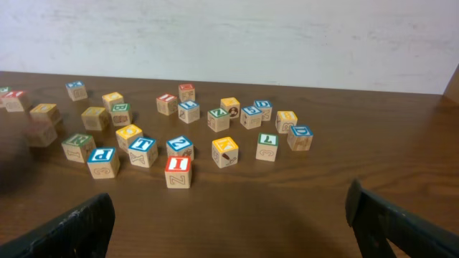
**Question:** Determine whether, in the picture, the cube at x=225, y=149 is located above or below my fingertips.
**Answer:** above

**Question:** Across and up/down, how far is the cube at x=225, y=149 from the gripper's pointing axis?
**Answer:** left 0.4 centimetres, down 9.3 centimetres

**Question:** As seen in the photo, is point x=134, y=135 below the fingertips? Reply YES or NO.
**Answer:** NO

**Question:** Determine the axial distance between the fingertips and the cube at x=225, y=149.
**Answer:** approximately 21.5 centimetres

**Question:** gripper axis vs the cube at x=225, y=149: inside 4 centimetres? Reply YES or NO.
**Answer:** NO

